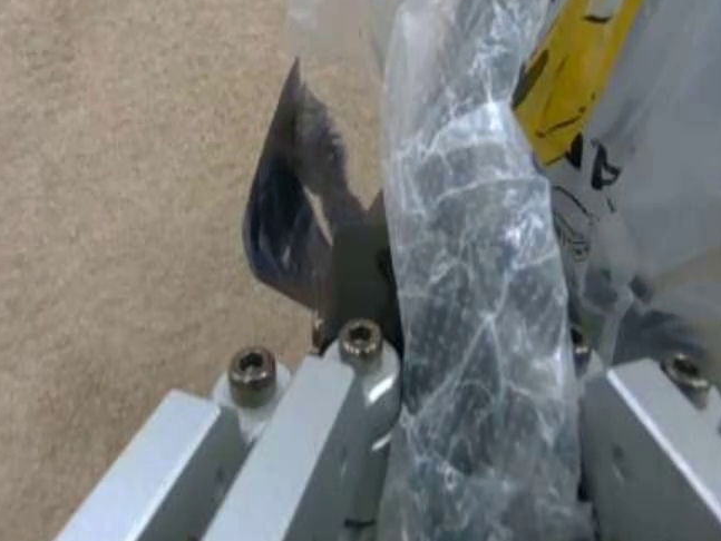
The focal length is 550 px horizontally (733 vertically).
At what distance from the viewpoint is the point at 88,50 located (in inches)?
15.15

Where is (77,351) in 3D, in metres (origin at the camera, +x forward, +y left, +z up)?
(0.340, 0.169, -0.036)

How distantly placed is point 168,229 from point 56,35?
14.1 centimetres

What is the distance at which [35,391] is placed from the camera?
0.333m

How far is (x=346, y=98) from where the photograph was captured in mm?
380

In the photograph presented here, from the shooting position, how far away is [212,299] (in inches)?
13.66

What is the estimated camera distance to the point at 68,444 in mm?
328

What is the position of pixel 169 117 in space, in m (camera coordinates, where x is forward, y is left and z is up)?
(0.376, 0.129, 0.079)

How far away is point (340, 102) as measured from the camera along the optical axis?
1.245ft

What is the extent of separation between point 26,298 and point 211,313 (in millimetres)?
112

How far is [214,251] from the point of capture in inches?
13.95

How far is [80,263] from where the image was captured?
35.1cm

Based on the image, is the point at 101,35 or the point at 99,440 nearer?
the point at 99,440

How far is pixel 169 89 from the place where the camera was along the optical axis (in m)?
0.381

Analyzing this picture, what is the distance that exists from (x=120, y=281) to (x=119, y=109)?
9.3 centimetres

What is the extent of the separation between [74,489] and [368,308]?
281 mm

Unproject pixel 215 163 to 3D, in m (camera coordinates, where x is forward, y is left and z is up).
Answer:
(0.369, 0.096, 0.054)

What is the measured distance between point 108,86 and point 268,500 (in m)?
0.368

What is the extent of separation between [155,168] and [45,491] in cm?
15.7

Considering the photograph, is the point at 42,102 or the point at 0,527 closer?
the point at 0,527
